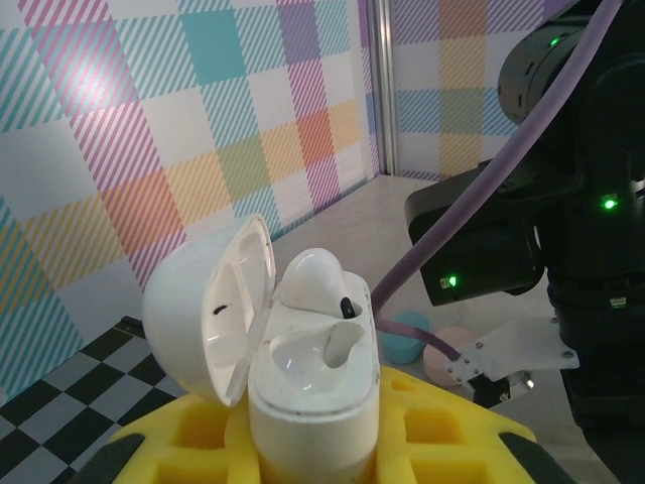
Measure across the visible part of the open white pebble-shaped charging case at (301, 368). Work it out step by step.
Real span ≈ 4.4 cm
Edges: (188, 241), (374, 449)
Span in the image = √((374 − 188)² + (449 − 241)²) = 279 px
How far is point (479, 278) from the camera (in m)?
0.214
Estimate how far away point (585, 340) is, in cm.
22.3
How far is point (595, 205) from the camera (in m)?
0.187
